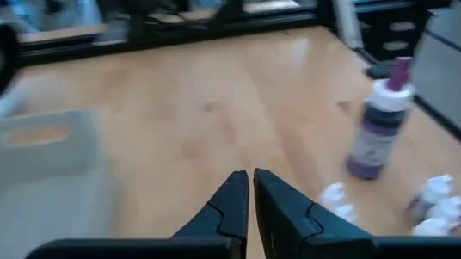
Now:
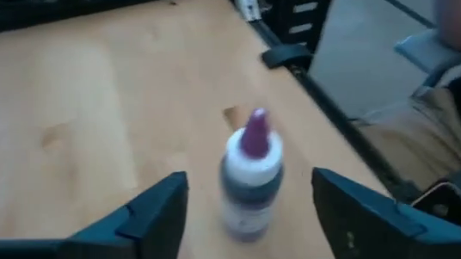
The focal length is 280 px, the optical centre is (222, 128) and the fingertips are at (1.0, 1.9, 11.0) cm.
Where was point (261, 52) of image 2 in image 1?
[364, 67]
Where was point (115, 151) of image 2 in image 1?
[258, 118]
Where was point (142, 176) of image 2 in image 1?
[280, 133]
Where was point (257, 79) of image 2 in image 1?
[363, 85]
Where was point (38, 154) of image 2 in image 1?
[202, 116]
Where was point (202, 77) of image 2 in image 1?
[317, 81]
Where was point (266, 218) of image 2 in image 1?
[388, 152]
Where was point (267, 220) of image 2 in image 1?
[386, 159]
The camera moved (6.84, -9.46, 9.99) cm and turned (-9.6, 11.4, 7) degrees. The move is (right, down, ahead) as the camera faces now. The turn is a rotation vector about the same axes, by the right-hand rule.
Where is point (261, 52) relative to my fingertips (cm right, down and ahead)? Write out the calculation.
Same point in image 1: (364, 67)
Lens distortion: small
Corrected for the turn = (364, 67) rotated by (9.6, -11.4, -7) degrees = (294, 9)
Disparity in y = 9 - 52 = -43 px
Pixels from centre = 9 - 128 = -119 px
Depth = (focal length * move down - pixels from centre * move ahead) / disparity = (280 * (-9.46) - (-119) * 9.99) / (-43) = (-2648.8 - (-1188.81)) / (-43) = -1459.99 / (-43) = 34.0 cm
Right of the camera = (x - centre x) * depth / focal length = (261 - 222) * 34.0 / 280 = 4.7 cm
Down from the camera = (y - centre y) * depth / focal length = (52 - 128) * 34.0 / 280 = -9.2 cm
Offset = (right, down, depth) - fingertips = (4.7, -9.2, 34.0) - (1.0, 1.9, 11.0) = (3.7, -11.1, 23.0) cm
Between the fingers? no
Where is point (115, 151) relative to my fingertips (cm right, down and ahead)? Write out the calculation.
Same point in image 1: (258, 118)
Lens distortion: small
Corrected for the turn = (258, 118) rotated by (9.6, -11.4, -7) degrees = (198, 69)
Disparity in x = 198 - 115 = 83 px
Pixels from centre = 198 - 222 = -24 px
Depth = (focal length * move right - pixels from centre * move ahead) / disparity = (280 * 6.84 - (-24) * 9.99) / 83 = (1915.2 - (-239.76)) / 83 = 2154.96 / 83 = 26.0 cm
Right of the camera = (x - centre x) * depth / focal length = (115 - 222) * 26.0 / 280 = -9.9 cm
Down from the camera = (y - centre y) * depth / focal length = (151 - 128) * 26.0 / 280 = 2.1 cm
Offset = (right, down, depth) - fingertips = (-9.9, 2.1, 26.0) - (1.0, 1.9, 11.0) = (-10.9, 0.2, 15.0) cm
Between the fingers? no
